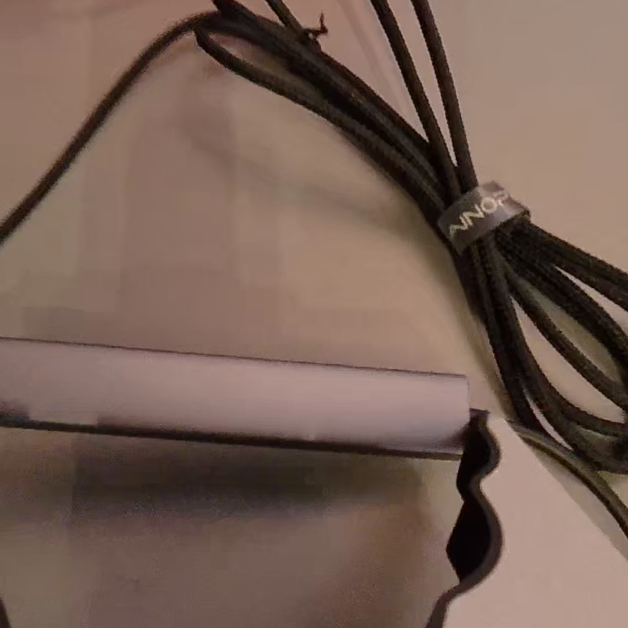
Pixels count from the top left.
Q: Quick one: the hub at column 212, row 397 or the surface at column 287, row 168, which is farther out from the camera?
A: surface at column 287, row 168
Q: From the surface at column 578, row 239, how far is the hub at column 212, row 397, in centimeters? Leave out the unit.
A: 12.7
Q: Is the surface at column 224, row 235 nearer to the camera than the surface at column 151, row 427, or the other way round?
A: surface at column 151, row 427
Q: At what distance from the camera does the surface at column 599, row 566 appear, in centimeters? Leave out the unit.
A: 8.7
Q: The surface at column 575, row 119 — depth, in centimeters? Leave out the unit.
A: 23.0
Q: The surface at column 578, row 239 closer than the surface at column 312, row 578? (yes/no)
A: No
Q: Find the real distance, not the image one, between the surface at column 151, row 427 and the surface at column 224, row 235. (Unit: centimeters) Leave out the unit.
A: 8.4
